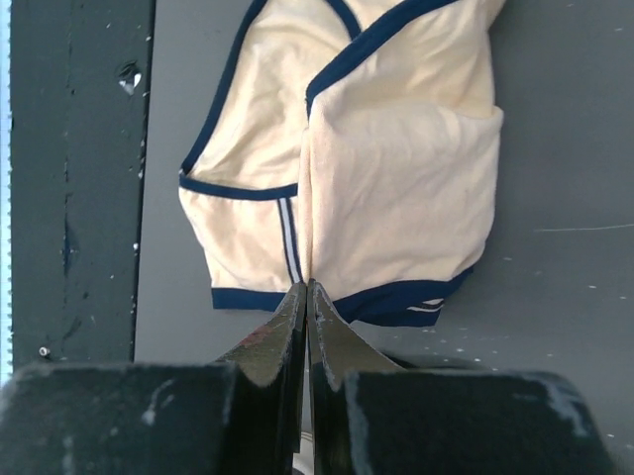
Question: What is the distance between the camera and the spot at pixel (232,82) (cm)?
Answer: 25.3 cm.

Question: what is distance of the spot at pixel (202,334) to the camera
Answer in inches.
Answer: 11.3 in.

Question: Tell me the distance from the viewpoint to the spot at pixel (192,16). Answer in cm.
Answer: 25.7 cm.

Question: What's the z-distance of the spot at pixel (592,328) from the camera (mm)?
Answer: 223 mm.

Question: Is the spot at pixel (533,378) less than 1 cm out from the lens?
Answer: No.

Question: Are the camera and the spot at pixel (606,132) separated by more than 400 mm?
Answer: No.

